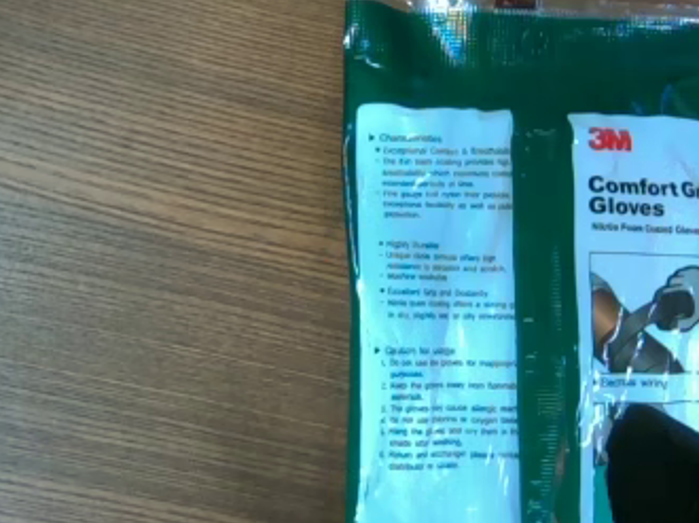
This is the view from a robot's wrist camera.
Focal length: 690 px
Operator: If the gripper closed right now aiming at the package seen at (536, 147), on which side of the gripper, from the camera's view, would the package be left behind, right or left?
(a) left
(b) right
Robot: (b) right
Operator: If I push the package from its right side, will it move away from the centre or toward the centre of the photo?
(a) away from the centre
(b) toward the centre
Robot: (b) toward the centre
